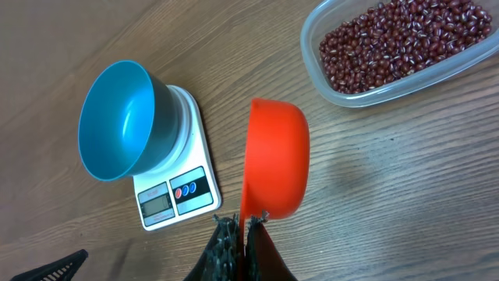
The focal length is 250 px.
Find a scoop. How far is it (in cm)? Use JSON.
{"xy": [277, 141], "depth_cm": 10.8}
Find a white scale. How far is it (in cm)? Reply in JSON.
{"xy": [177, 193], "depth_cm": 37.4}
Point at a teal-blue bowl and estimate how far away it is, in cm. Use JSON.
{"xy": [129, 117], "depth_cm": 41.6}
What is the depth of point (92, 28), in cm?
53.9
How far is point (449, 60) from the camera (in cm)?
19.4
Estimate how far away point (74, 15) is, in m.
0.502
